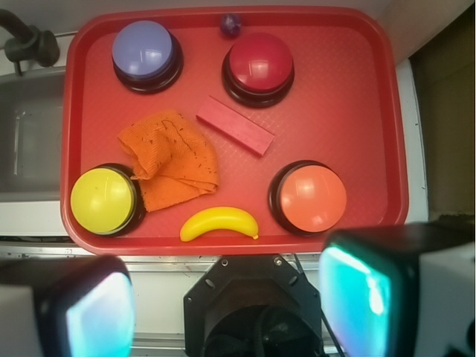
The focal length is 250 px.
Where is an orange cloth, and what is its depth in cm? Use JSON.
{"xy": [169, 157], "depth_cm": 27.4}
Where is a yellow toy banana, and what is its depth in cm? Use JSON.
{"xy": [219, 222], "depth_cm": 28.0}
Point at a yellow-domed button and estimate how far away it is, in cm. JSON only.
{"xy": [104, 199], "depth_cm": 26.0}
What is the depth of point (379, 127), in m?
0.313
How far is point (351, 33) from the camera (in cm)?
32.2
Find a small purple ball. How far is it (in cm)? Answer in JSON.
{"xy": [230, 25], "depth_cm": 29.6}
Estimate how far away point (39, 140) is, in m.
0.314
